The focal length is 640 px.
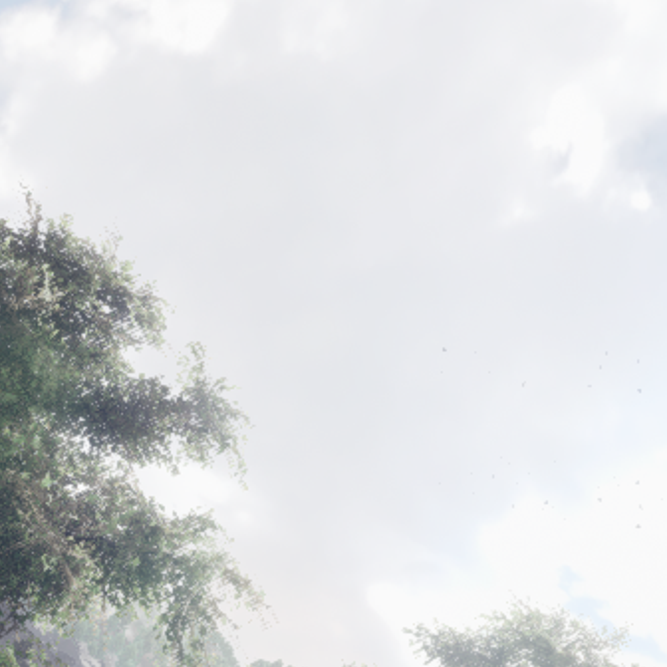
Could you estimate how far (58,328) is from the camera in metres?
6.92

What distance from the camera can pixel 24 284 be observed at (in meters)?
5.84

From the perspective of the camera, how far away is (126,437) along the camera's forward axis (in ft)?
26.7

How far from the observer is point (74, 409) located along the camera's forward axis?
6.81 metres

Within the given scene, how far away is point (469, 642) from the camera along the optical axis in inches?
353
